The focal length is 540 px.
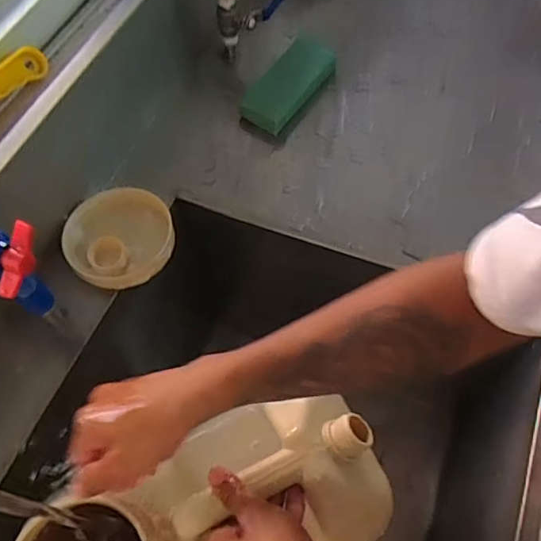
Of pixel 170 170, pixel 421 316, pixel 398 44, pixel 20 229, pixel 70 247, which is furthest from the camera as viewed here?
pixel 398 44

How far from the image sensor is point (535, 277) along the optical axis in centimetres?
31.8

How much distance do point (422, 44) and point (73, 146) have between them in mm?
593

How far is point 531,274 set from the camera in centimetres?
31.8

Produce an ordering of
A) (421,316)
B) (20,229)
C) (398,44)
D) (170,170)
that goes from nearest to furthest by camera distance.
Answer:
(421,316) → (20,229) → (170,170) → (398,44)

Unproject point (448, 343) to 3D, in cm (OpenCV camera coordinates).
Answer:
(12.7, 5.2, 37.9)

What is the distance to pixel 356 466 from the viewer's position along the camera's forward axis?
0.470 meters

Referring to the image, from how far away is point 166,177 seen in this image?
686mm

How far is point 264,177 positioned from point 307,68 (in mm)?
178

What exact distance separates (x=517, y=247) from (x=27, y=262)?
1.256ft

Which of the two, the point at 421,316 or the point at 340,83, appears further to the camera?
the point at 340,83

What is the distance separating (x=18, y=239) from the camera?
456 mm

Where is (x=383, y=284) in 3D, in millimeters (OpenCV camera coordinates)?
(84, 10, 397)

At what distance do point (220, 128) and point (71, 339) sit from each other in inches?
14.06

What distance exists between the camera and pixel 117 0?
668 mm

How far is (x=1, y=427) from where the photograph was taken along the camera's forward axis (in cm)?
58.7

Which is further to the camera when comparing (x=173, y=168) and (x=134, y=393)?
(x=173, y=168)

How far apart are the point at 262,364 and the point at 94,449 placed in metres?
0.145

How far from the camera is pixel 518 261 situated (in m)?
0.326

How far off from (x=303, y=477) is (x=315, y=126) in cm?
47.1

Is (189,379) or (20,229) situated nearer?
(189,379)

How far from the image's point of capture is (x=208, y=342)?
92.6 centimetres

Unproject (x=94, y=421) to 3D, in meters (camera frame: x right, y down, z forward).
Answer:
(-0.129, 0.111, 0.393)
